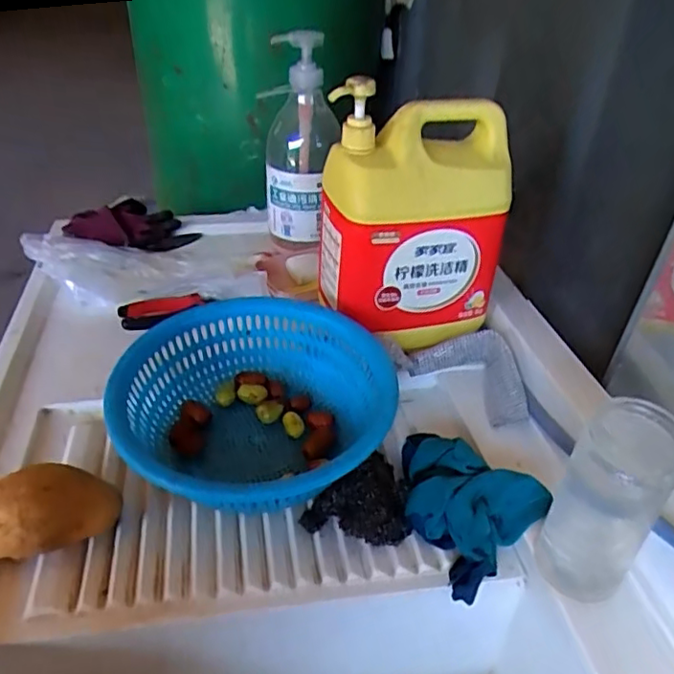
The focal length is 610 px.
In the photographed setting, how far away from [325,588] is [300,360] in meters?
0.25

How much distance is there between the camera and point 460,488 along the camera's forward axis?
1.759ft

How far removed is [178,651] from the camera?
488mm

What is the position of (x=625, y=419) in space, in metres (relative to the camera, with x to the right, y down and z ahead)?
(0.209, 0.060, 0.438)

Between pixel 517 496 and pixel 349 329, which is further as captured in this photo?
pixel 349 329

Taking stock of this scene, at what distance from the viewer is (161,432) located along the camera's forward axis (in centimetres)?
60.6

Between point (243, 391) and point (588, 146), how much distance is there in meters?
0.51

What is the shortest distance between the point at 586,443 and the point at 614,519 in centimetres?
5.6

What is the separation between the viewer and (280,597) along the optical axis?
49.0 centimetres

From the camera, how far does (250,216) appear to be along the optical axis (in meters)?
1.01

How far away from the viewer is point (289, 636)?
507 mm

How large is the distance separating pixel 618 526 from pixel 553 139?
1.946 feet

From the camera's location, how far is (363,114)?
614 mm

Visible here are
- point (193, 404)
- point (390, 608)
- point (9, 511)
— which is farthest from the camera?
point (193, 404)

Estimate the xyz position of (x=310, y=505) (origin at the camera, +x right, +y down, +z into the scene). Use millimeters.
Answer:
(-24, 152, 543)

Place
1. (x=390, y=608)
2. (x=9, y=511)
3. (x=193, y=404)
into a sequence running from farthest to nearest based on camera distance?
(x=193, y=404)
(x=390, y=608)
(x=9, y=511)

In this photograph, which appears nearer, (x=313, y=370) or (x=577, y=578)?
(x=577, y=578)

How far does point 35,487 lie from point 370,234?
37.7 cm

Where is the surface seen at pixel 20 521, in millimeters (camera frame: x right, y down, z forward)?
(-241, 141, 462)

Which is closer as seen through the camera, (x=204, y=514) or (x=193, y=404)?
(x=204, y=514)

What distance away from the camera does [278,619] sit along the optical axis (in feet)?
1.62

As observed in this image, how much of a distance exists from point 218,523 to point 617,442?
1.095 ft

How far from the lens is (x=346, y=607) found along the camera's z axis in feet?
1.66
